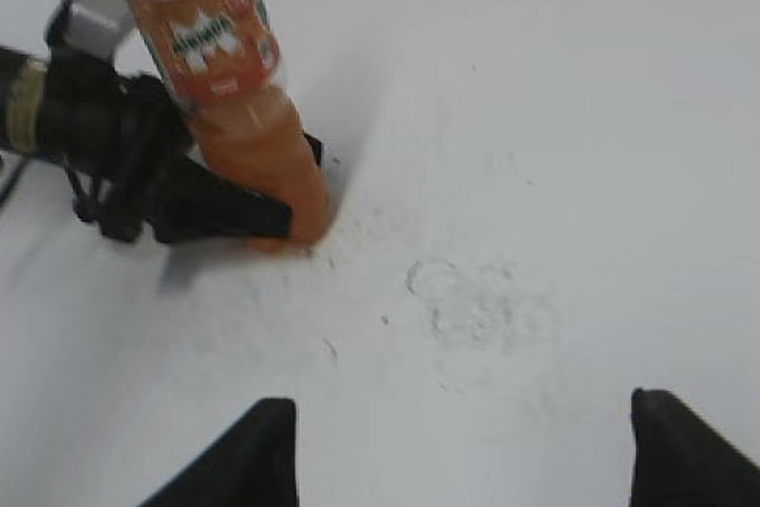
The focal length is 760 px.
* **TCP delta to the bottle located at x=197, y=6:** 11 cm to the left, 5 cm up, 27 cm forward.
